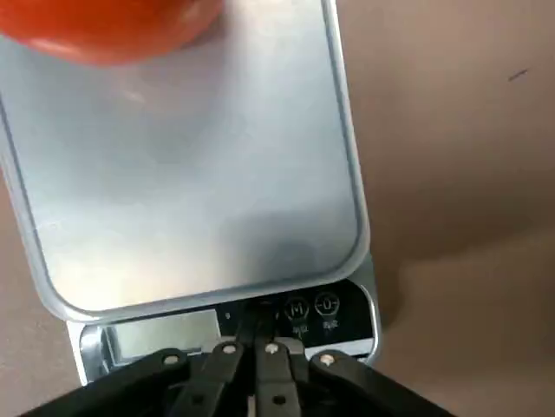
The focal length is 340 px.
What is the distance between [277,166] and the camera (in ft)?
0.457

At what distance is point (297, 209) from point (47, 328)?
0.154 metres

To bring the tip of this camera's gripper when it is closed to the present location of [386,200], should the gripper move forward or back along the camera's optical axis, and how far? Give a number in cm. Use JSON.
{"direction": "forward", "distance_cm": 2.0}

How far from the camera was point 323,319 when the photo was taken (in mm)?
161

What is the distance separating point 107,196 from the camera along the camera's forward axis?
13.9cm

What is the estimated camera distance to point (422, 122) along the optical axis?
0.562ft

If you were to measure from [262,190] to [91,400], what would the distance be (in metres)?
0.089

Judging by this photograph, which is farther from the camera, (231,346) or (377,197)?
(377,197)

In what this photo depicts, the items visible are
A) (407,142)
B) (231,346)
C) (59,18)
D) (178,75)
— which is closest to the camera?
(59,18)

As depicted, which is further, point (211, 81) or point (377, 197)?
point (377, 197)

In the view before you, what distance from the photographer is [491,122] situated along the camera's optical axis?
0.171 metres

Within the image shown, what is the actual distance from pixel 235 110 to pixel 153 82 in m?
0.035

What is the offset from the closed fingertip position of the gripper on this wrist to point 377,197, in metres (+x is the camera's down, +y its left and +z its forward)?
(-0.059, -0.060, 0.019)

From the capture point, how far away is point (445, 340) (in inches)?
7.20

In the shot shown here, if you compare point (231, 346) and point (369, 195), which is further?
point (369, 195)

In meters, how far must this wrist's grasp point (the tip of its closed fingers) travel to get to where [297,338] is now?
0.020

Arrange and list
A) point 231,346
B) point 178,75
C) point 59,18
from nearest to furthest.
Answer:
point 59,18
point 231,346
point 178,75

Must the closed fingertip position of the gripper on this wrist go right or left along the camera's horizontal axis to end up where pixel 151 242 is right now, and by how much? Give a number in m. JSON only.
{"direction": "left", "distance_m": 0.045}

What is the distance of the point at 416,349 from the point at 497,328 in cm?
4.5

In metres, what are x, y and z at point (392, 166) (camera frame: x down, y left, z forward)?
(-0.024, -0.059, 0.174)

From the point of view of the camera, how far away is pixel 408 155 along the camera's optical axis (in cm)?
17.3

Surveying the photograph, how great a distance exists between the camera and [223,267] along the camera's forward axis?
143 millimetres

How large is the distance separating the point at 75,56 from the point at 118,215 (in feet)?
0.209

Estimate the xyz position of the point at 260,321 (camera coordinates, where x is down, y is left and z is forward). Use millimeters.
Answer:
(43, 7, 133)

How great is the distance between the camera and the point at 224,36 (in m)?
0.135

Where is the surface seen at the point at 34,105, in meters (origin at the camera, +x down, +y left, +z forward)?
(-0.044, 0.099, 0.135)

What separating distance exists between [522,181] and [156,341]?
20.3 centimetres
